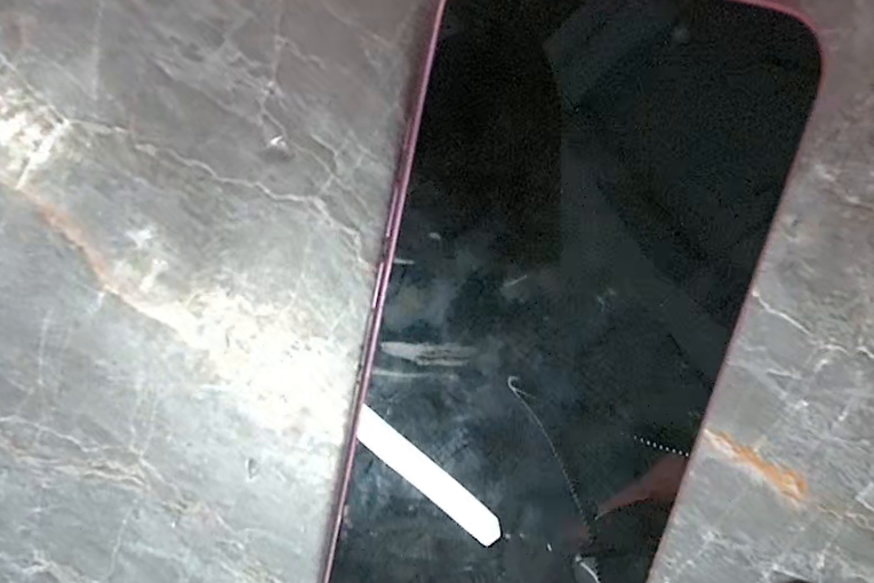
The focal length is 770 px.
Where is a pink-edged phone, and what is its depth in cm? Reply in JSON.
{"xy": [614, 93], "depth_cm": 13.7}
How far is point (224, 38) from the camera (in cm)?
14.0
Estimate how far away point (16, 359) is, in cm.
15.5
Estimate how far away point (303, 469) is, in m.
0.17
